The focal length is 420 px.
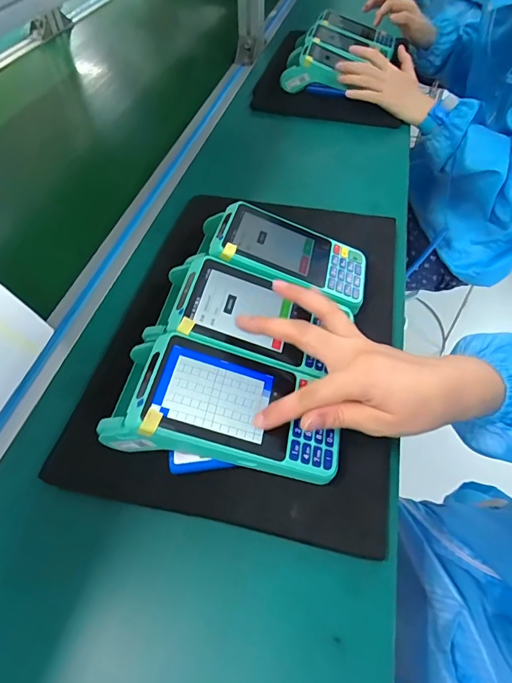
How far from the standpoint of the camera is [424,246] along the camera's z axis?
0.769m

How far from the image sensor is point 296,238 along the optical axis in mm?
400

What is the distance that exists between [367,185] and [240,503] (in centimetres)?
42.5

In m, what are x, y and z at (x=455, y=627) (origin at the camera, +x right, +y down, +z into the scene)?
(0.159, 0.224, 0.357)

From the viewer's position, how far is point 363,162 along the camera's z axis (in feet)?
1.808

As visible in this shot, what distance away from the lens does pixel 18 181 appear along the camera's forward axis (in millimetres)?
1162

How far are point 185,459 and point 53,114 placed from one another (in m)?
1.044

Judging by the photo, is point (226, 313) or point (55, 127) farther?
point (55, 127)

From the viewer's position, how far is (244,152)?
59.5 cm

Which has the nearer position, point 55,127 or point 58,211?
point 55,127

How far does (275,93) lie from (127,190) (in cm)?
78.3

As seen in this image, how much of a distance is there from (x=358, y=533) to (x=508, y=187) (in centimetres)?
51.4

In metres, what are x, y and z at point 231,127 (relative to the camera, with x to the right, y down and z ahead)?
(-0.038, -0.332, 0.607)

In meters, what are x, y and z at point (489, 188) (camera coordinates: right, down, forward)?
(0.339, -0.222, 0.566)

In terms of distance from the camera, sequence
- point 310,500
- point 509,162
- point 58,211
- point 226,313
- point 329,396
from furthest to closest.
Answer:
point 58,211 → point 509,162 → point 226,313 → point 310,500 → point 329,396

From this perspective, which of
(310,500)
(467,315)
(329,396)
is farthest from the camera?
(467,315)

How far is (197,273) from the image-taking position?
0.342 metres

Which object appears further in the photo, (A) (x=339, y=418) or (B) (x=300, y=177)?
(B) (x=300, y=177)

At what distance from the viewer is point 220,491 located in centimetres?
31.4

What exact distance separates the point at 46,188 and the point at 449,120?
111.3 centimetres

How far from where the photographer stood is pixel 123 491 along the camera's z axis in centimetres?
31.7

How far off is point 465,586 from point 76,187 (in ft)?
4.252

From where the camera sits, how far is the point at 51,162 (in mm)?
1129
